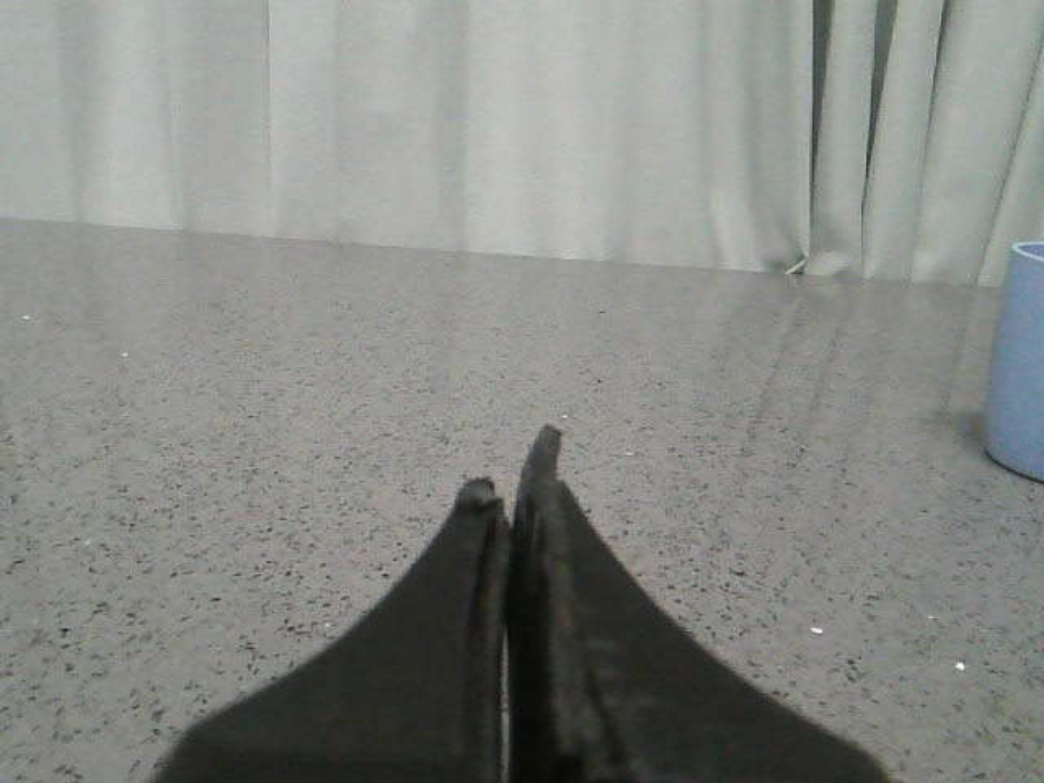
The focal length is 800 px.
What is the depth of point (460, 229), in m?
0.78
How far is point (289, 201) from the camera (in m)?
0.76
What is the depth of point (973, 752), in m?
0.22
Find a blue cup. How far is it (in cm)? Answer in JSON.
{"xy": [1017, 362], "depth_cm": 38.2}
